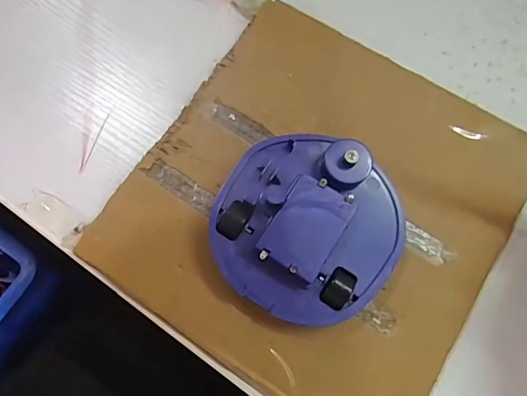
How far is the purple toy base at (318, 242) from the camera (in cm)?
25.5
